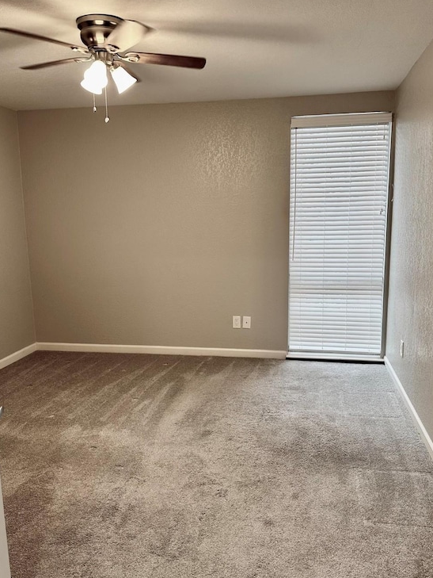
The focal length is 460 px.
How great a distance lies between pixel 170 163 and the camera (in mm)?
4447

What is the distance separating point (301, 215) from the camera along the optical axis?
429cm

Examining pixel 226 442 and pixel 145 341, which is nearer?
pixel 226 442

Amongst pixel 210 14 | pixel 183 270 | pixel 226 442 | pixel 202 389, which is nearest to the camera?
pixel 210 14

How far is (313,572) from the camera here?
1856 mm

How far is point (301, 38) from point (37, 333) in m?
3.85

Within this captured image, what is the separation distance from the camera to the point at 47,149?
4635mm

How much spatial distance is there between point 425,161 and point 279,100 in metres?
1.70

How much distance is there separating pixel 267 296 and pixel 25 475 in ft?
8.63

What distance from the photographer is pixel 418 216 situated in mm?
3100

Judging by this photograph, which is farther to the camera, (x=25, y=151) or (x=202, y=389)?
(x=25, y=151)

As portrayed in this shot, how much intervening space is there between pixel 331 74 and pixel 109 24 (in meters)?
1.79

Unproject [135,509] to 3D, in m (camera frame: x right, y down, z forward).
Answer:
(-0.40, 1.08, 2.27)

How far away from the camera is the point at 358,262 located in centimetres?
425

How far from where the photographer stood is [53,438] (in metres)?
3.02

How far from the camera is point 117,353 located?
15.9 ft

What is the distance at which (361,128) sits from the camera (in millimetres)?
4077

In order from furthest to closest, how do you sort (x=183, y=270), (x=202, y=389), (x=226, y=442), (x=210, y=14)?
(x=183, y=270)
(x=202, y=389)
(x=226, y=442)
(x=210, y=14)

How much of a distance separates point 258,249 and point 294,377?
1253mm

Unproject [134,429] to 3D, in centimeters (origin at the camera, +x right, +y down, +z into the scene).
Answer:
(-54, 94, 310)

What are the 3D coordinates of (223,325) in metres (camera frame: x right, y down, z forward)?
(0.07, 0.36, 4.61)

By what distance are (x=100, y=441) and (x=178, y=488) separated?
2.47 feet
